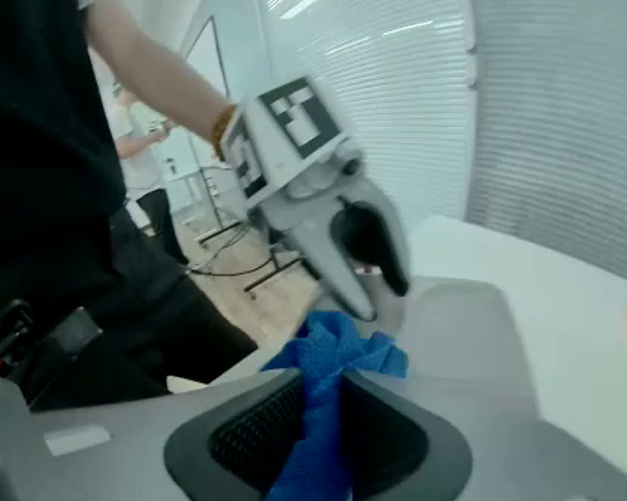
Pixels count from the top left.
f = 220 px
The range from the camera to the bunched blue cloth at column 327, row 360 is 0.105 meters.
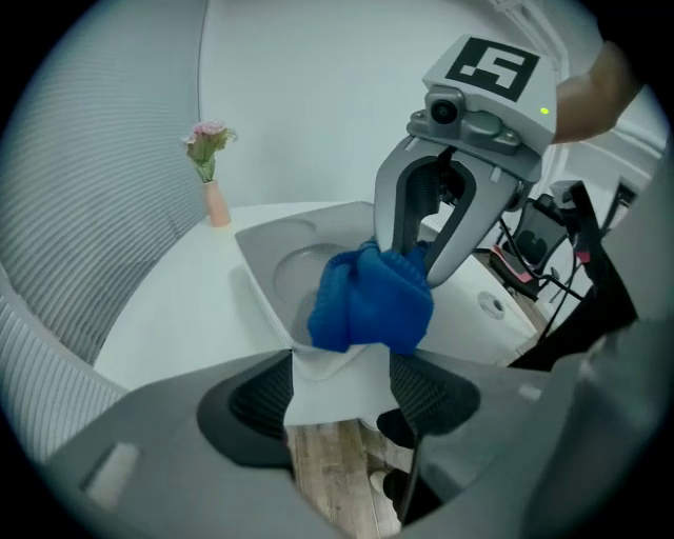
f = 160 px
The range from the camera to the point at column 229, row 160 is 0.701 meters.
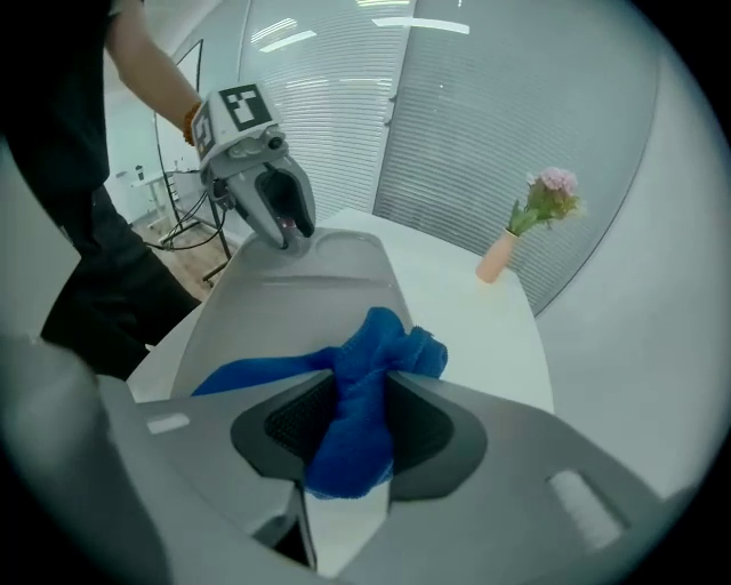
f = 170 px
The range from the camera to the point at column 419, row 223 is 0.778 meters.
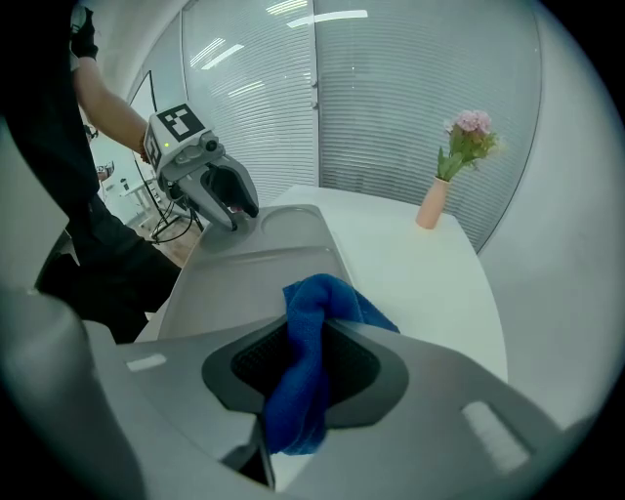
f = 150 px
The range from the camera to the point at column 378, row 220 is 0.354 meters.
